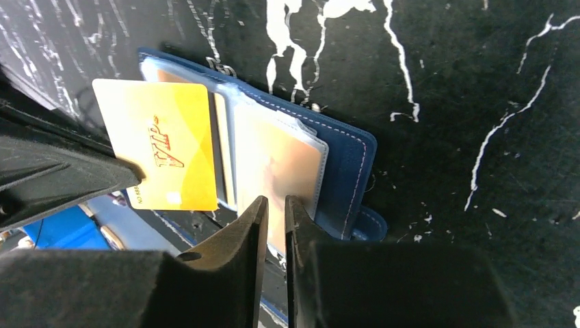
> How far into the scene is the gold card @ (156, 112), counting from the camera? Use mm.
153 millimetres
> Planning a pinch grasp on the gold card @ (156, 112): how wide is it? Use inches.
2.1 inches
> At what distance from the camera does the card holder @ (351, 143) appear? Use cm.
12.2 centimetres
